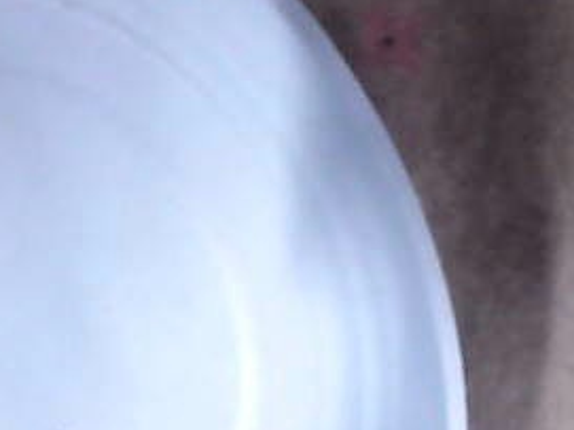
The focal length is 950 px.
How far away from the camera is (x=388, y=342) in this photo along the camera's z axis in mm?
176

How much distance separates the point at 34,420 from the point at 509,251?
0.108 m

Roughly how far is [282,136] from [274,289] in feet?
0.096

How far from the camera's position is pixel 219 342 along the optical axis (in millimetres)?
189

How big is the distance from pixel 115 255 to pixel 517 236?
79 mm

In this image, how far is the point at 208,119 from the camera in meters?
0.181

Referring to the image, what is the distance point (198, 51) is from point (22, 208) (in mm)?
50

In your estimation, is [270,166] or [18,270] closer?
[270,166]

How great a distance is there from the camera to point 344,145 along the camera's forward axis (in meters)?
0.168

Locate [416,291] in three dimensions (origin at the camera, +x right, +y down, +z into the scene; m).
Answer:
(0.020, 0.012, 0.148)

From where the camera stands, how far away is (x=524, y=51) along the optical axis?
0.160 meters

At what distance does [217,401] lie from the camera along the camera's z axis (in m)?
0.191

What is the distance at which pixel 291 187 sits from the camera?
17.8cm

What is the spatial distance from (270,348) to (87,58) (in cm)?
6.5

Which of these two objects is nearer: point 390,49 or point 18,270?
point 390,49

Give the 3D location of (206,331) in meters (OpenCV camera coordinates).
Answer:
(-0.016, 0.023, 0.189)

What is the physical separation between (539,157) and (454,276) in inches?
1.03

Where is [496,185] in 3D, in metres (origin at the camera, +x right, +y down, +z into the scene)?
(0.037, -0.005, 0.166)

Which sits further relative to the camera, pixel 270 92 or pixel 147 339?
pixel 147 339

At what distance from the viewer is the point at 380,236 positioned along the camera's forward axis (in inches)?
6.80

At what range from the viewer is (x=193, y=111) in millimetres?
182
